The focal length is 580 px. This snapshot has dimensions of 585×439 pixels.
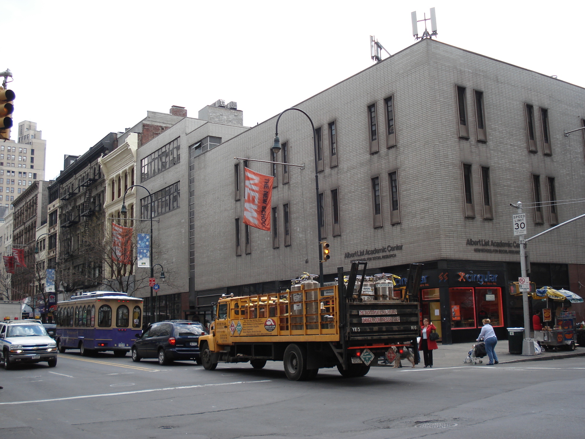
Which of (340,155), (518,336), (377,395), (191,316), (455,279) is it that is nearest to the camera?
(377,395)

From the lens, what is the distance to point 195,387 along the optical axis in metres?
15.3

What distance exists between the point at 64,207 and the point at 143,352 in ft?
189

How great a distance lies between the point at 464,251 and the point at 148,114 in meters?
41.3

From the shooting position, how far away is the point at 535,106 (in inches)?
1305

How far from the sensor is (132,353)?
25.0 meters

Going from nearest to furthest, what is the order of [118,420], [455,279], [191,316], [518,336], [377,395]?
[118,420] → [377,395] → [518,336] → [455,279] → [191,316]

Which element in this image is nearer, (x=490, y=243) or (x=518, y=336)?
(x=518, y=336)

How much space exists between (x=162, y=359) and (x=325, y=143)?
17251 millimetres

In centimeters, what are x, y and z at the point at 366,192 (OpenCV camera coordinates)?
(403, -146, 3184)

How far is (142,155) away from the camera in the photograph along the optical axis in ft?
188

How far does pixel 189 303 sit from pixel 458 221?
2650 centimetres

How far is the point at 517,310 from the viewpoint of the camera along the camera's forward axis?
3028 centimetres

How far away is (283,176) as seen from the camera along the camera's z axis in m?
38.3

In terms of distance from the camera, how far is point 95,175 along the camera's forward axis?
66.4 metres

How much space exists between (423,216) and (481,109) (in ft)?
23.1

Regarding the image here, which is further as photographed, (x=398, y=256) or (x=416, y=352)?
(x=398, y=256)

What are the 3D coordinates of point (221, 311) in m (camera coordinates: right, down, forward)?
(-2.49, 3.21, 20.47)

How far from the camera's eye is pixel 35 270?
66312 millimetres

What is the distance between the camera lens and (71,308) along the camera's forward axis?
32094 mm

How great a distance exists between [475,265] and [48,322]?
188ft

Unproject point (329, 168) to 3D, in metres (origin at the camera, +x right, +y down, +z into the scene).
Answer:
(2.21, -3.03, 34.44)
